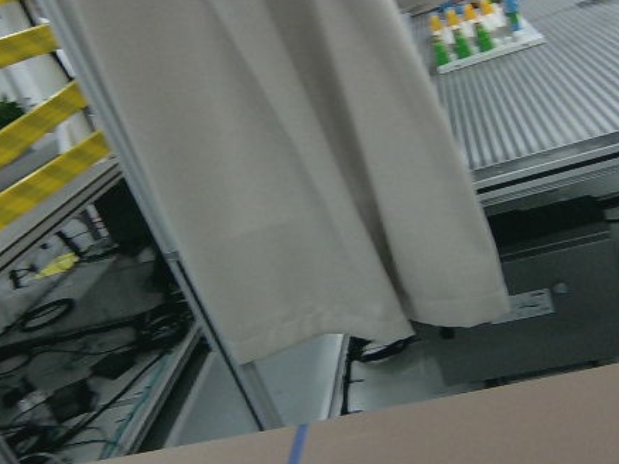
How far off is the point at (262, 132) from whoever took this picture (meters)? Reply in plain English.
From where the picture was taken, the point at (262, 132) is about 1.101 meters away.
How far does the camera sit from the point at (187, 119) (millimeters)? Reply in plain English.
From the lens, the point at (187, 119) is about 1125 millimeters away.
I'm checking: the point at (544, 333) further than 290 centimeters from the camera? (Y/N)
N
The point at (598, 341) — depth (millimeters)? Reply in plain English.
The estimated depth of the point at (598, 341) from the camera is 1376 millimeters.
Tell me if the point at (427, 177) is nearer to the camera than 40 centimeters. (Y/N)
N
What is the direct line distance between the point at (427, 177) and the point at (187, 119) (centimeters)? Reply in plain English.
The estimated distance from the point at (187, 119) to the point at (427, 177) is 42.1 centimeters.
